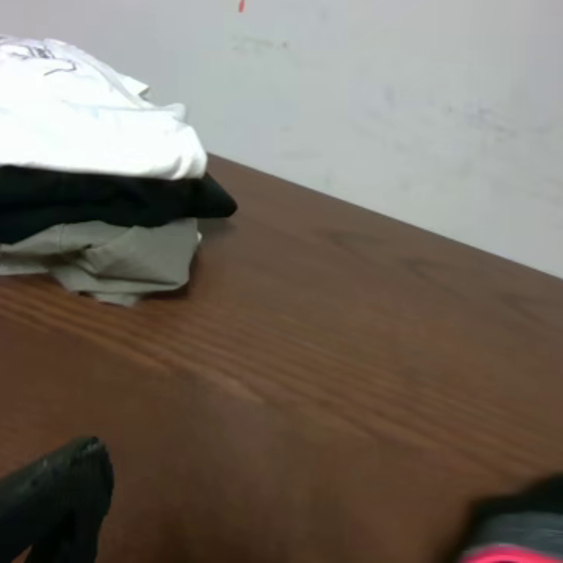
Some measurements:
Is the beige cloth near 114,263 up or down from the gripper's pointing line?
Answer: down
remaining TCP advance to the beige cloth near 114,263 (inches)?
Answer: 9
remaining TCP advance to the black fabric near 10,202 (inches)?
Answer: 8
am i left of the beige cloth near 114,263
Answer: No.
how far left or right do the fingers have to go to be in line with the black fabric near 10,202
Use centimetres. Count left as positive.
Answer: +19
